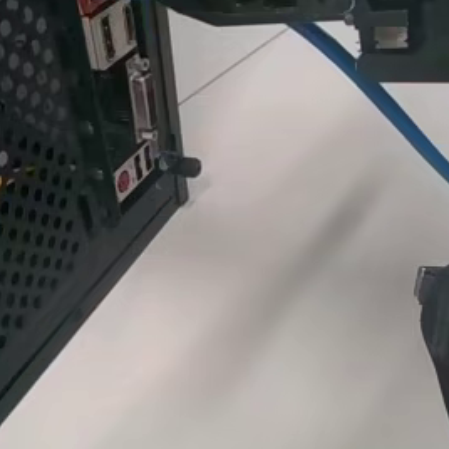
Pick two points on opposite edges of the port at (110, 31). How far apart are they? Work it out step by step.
True size ≈ 2.0 cm
Opposite edges: (106, 8), (115, 61)
Size in the image = √((115 - 106)² + (61 - 8)²) = 54 px
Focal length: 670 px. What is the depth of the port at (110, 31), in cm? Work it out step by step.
Distance from the camera = focal length · true size / size in the image = 670 · 2.0 / 54 = 24.8 cm
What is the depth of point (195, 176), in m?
0.32
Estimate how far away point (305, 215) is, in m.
0.31
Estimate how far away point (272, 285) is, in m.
0.28
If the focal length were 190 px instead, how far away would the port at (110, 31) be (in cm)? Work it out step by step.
Distance from the camera = focal length · true size / size in the image = 190 · 2.0 / 54 = 7.0 cm
